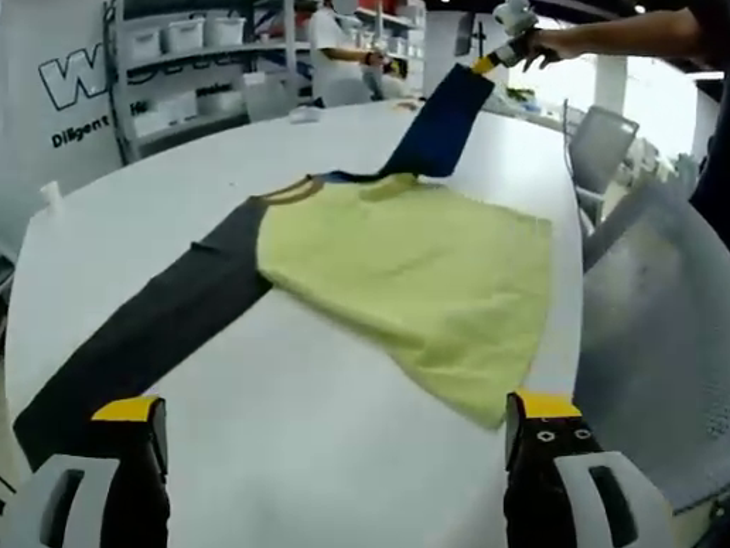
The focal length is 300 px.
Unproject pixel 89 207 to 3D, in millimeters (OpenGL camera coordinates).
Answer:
(-637, 150, -465)

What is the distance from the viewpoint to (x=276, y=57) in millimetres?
2481

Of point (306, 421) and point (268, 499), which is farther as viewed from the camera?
point (306, 421)

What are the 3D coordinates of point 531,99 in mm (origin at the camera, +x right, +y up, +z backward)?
(2252, 2233, -3020)

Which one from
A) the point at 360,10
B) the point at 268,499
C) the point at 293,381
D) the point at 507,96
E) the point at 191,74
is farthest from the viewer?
the point at 507,96

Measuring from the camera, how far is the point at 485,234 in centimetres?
38.4

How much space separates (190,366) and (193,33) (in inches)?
90.86

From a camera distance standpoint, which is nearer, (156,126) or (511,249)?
(511,249)

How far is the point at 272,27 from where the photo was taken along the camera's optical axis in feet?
7.217

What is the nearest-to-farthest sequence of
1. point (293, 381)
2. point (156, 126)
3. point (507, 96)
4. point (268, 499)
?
1. point (268, 499)
2. point (293, 381)
3. point (156, 126)
4. point (507, 96)

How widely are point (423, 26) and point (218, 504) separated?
566.9 cm

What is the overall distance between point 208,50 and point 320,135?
1630 mm

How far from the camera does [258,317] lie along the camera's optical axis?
10.04 inches

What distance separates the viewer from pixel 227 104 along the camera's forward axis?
6.348ft

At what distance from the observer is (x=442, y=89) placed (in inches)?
18.51

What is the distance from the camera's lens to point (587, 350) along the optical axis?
9.20 inches

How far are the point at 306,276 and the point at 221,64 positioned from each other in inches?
117.91

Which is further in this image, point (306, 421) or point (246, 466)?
point (306, 421)

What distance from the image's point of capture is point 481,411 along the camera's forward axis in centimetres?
18.9

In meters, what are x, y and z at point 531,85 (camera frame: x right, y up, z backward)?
(3.083, 3.294, -3.996)

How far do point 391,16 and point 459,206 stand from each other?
4118 millimetres

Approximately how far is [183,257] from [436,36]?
19.502 feet

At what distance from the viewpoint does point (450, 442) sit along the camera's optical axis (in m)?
0.173
